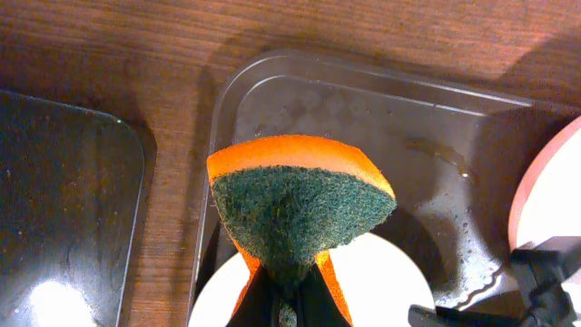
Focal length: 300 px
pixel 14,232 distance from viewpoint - 205 millimeters
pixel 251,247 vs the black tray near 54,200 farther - the black tray near 54,200
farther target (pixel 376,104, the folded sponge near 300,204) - pixel 376,104
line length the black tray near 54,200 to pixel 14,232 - 37 millimeters
